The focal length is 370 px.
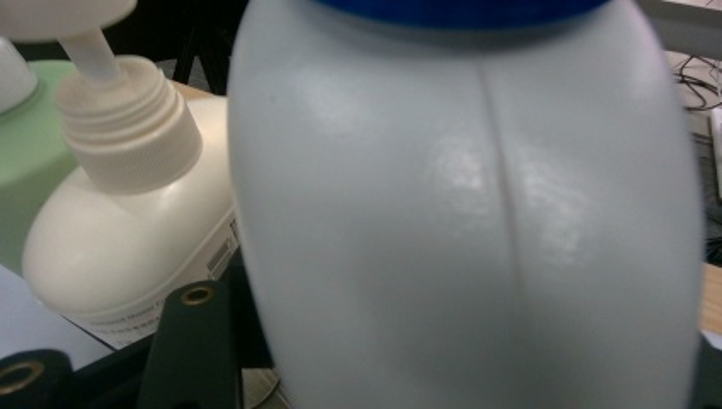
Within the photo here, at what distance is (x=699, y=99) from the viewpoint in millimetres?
1400

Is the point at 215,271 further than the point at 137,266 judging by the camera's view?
Yes

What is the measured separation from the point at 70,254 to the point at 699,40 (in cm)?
170.0

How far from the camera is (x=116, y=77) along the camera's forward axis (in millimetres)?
101

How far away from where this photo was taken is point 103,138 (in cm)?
10.1

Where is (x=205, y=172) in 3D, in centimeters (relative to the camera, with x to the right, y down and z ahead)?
(-5.1, -1.0, 12.2)

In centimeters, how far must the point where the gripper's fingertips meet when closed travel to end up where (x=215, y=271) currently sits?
6.4

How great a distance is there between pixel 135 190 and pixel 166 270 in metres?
0.026

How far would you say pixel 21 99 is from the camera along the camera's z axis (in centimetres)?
13.1

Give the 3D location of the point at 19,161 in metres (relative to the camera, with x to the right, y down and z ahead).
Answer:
(-0.114, -0.014, 0.123)

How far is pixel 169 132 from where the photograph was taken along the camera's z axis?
0.355ft

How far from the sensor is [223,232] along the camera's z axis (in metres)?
0.132

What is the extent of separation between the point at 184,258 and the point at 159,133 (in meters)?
0.039

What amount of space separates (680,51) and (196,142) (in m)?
1.677

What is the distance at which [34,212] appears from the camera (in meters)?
0.130

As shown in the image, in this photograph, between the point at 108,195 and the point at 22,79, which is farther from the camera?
the point at 22,79

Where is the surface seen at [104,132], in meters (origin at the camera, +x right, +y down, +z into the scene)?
(-0.070, -0.020, 0.101)

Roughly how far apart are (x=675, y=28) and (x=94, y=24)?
1.631 metres

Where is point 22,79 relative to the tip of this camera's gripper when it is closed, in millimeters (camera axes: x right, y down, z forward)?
(-130, -51, 20)

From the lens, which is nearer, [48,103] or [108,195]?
[108,195]

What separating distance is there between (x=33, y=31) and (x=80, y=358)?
0.263 meters

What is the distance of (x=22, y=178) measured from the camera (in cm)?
12.2

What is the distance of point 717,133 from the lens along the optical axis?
4.211ft
